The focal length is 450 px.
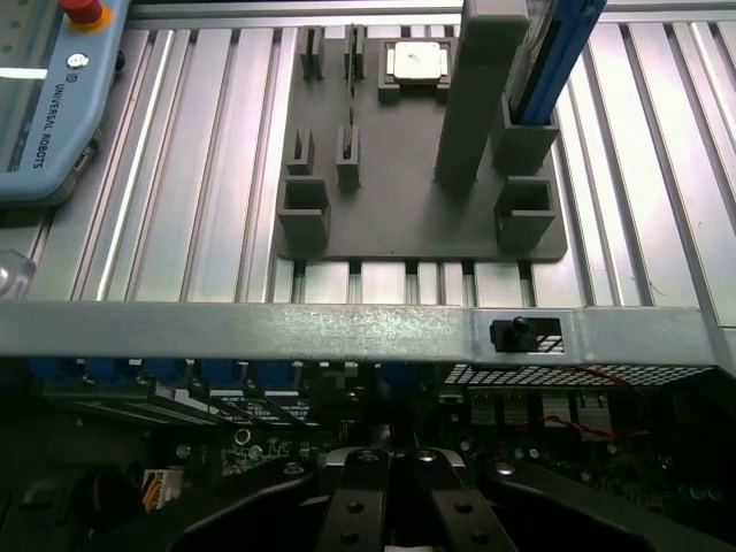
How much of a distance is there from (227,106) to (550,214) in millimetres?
277

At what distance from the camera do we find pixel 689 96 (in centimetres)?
37.8

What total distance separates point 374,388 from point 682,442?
0.20 meters

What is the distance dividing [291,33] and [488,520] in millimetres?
443

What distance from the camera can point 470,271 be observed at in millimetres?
321

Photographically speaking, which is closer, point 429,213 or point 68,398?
point 68,398

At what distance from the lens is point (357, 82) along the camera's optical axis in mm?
381

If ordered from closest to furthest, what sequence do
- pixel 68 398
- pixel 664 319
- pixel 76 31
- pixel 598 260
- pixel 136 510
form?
pixel 664 319 < pixel 68 398 < pixel 136 510 < pixel 598 260 < pixel 76 31

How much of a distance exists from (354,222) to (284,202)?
0.184 ft

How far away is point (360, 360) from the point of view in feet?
0.41

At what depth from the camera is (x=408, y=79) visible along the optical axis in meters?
0.36

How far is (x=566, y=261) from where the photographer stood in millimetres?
319

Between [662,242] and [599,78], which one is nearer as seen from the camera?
[662,242]

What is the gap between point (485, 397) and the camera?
9.76 inches

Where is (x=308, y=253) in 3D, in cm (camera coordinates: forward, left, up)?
(32.1, 4.1, 2.0)

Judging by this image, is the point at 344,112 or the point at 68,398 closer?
the point at 68,398

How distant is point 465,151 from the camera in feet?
1.00

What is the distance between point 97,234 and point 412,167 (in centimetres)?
24.4

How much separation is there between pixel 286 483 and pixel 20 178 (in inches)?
13.71

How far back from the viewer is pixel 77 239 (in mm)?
336

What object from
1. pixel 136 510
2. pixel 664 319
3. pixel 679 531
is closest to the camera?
pixel 679 531

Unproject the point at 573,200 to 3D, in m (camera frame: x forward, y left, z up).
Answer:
(0.339, -0.155, 0.061)

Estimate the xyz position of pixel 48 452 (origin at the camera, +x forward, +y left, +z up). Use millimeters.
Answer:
(177, 126, -68)
